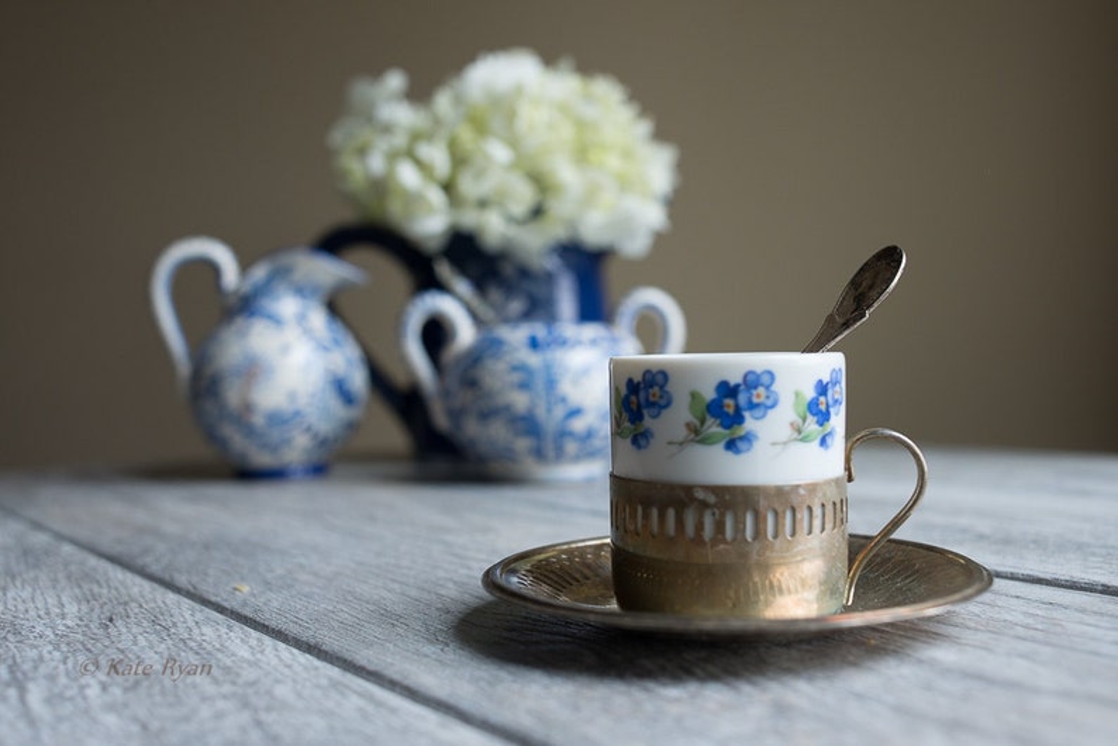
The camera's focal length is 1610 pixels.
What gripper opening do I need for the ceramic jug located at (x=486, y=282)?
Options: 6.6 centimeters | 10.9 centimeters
10.9 centimeters
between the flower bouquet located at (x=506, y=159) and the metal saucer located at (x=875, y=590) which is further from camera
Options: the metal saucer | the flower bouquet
the flower bouquet
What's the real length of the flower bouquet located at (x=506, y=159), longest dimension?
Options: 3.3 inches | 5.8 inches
5.8 inches
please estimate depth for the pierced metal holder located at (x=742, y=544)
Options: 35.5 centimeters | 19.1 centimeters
35.5 centimeters
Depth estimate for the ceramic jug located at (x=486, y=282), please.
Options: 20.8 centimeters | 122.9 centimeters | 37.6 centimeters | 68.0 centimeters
68.0 centimeters
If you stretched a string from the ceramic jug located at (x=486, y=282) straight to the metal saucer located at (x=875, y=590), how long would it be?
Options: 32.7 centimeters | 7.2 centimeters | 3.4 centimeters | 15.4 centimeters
32.7 centimeters
